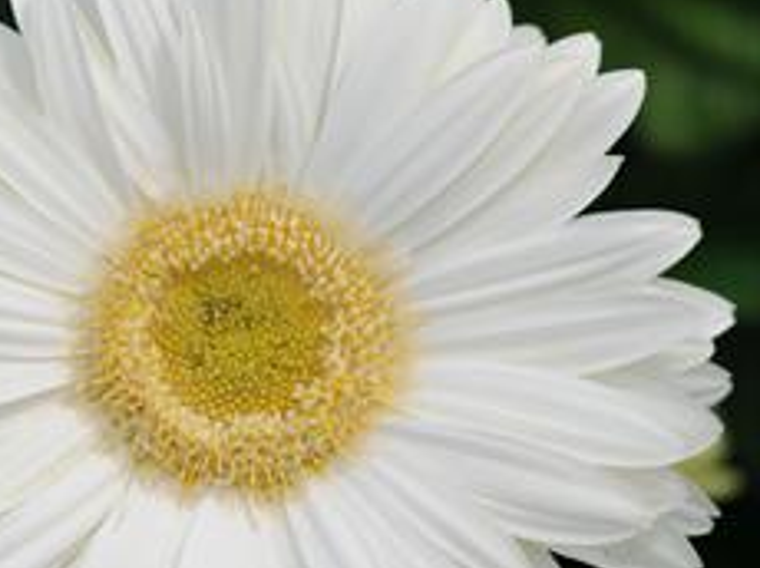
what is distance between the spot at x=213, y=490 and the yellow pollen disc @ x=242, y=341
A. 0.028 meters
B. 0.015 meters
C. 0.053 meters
A.
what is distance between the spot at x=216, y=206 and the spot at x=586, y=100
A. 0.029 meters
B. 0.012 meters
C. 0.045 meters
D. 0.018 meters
C.
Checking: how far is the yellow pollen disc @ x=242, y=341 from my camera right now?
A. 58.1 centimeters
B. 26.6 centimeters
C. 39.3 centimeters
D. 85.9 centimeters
C.
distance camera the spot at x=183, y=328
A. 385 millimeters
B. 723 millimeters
A.
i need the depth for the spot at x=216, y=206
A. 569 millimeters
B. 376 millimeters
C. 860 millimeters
B.
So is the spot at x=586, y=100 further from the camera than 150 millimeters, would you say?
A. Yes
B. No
A.
